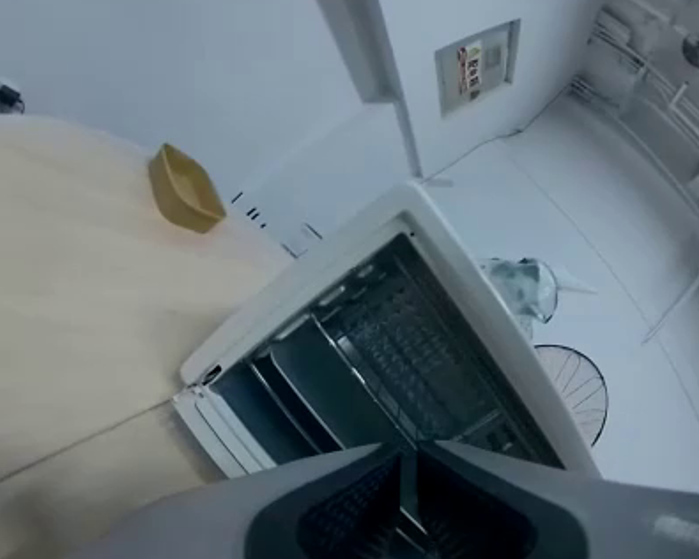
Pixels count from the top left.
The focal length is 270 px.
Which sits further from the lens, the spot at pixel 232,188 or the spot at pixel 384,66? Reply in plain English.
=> The spot at pixel 232,188 is deeper.
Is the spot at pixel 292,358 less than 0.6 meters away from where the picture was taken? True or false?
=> true
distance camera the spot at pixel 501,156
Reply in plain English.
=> Around 1.65 meters.
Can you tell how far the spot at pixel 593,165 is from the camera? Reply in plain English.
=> Looks like 1.38 meters.
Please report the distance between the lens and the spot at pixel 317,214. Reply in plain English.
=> The depth is 1.70 meters.
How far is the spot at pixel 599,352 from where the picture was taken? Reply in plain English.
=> I'd estimate 1.13 meters.
